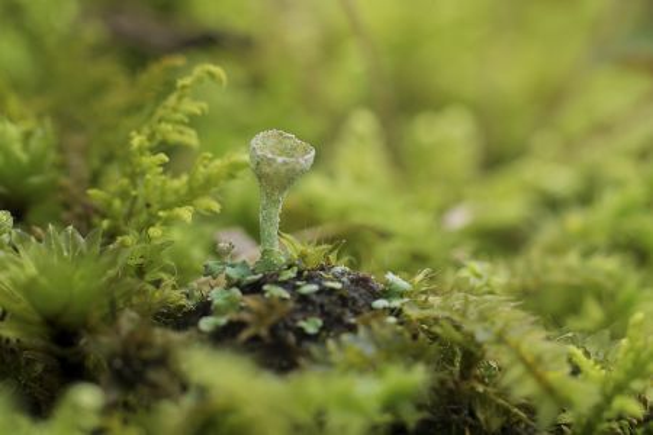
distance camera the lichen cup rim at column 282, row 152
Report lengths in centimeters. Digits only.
13.7

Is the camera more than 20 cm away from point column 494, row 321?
No.

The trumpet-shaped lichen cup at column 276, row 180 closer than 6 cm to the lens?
No.

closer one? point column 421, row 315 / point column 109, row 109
point column 421, row 315

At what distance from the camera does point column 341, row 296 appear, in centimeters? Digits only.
13.1

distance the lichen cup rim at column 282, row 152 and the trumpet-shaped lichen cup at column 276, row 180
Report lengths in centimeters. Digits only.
0.3

